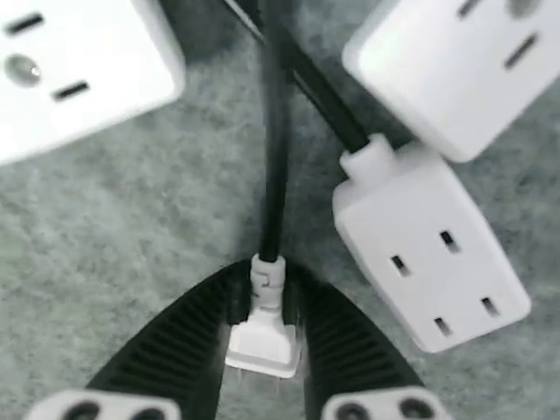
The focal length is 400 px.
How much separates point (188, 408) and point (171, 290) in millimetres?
53

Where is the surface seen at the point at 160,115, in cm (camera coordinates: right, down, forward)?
(-2.9, -2.3, 9.7)

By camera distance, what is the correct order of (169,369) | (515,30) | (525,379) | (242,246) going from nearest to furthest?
(515,30) < (169,369) < (242,246) < (525,379)

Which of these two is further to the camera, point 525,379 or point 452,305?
point 525,379

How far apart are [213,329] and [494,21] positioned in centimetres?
8.6

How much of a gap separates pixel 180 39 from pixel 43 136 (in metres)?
0.035

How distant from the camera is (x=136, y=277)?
124mm

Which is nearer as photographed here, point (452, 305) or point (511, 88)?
point (511, 88)

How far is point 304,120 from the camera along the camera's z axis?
3.77 inches

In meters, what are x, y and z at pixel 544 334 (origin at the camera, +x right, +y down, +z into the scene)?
(0.084, 0.040, 0.125)

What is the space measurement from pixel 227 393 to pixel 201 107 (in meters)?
0.107

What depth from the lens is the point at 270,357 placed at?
0.121 meters

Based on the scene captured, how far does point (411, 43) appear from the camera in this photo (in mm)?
65

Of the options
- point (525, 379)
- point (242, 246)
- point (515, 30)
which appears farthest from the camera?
point (525, 379)

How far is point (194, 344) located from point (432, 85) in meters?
0.074

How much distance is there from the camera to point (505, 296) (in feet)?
0.302

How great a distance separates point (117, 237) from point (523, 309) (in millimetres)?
109

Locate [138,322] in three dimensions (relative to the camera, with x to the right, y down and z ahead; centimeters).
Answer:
(-4.7, 3.7, 13.3)

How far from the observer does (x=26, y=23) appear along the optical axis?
0.066 metres

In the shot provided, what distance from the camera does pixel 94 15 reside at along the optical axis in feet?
0.215

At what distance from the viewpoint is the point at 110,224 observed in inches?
4.50

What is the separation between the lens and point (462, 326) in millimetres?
97

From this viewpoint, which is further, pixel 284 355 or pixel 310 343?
pixel 284 355
